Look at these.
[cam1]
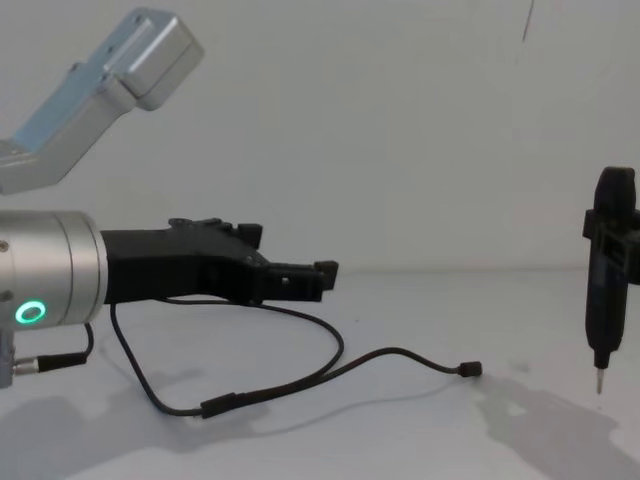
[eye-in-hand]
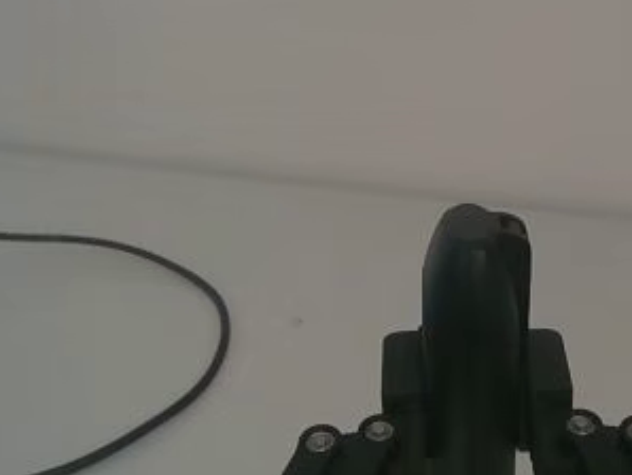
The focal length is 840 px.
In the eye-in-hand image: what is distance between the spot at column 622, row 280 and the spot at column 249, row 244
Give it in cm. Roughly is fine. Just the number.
23

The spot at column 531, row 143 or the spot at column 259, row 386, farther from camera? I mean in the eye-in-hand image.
spot at column 531, row 143

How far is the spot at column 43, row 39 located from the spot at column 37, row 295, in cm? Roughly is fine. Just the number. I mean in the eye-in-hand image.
23

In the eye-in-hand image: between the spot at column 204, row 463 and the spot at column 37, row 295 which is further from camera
spot at column 37, row 295

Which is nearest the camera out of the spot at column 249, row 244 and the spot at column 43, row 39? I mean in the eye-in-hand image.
spot at column 249, row 244

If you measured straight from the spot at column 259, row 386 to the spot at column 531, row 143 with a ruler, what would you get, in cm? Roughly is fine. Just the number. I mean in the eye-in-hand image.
26

